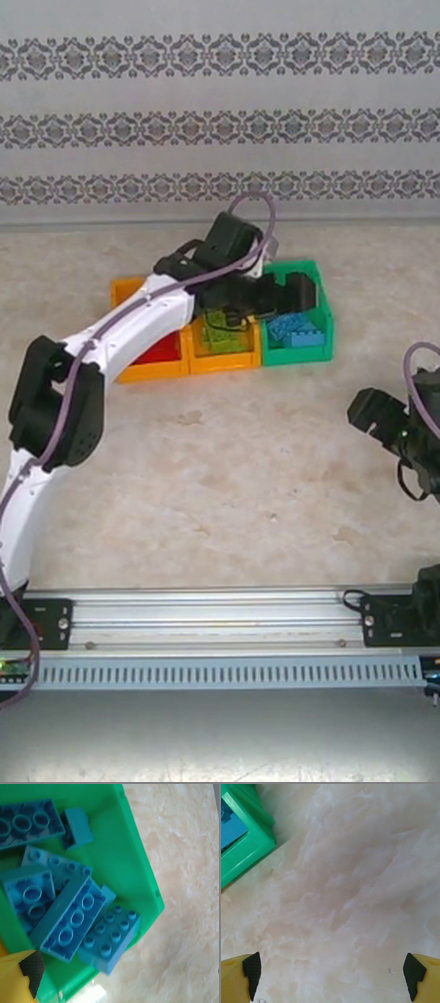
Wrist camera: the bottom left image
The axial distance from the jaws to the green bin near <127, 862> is 96 millimeters.
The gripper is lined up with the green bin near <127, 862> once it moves 3 millimeters left and 26 millimeters up.
